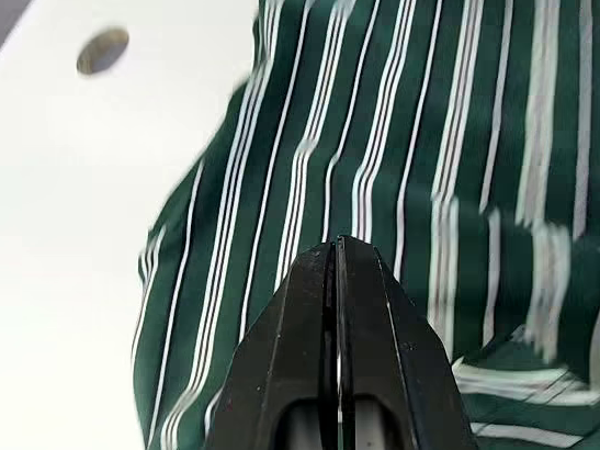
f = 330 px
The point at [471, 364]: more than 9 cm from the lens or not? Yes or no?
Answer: Yes
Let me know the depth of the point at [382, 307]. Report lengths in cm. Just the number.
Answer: 6.5
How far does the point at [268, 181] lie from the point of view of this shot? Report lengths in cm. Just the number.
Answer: 19.8
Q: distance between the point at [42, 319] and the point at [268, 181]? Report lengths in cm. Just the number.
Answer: 17.8
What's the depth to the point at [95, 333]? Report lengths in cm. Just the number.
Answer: 20.8
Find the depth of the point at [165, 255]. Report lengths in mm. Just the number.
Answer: 201
